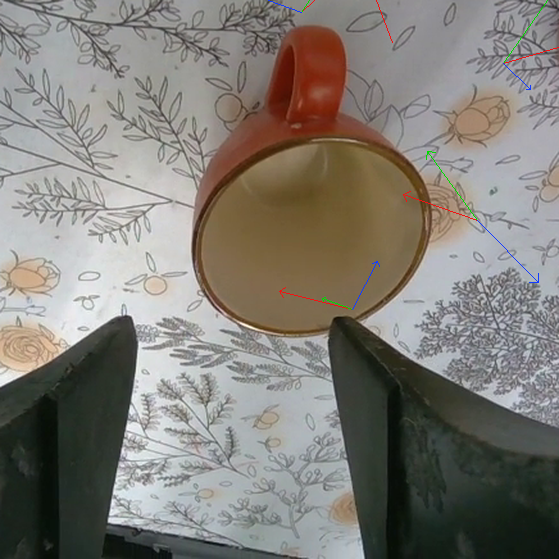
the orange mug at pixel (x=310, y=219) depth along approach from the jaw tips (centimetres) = 3.8
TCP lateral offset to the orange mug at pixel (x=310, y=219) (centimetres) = 2.4 to the right
